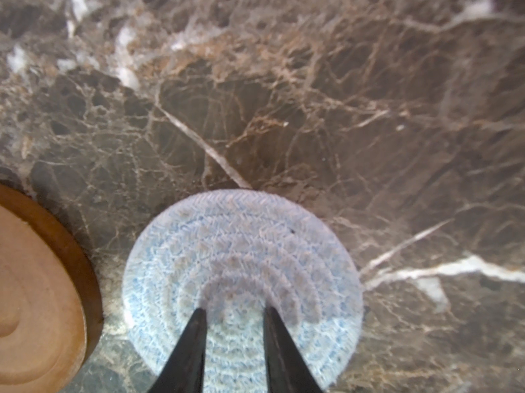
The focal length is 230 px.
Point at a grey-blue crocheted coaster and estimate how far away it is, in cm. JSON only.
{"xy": [234, 251], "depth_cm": 9.0}
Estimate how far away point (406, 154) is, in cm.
8.2
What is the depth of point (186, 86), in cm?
8.3
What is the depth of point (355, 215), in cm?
8.9
